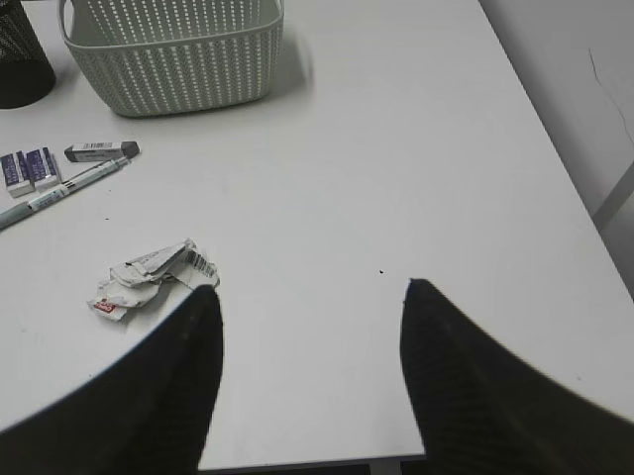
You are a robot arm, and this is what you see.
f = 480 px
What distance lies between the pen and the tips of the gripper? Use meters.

About 0.387 m.

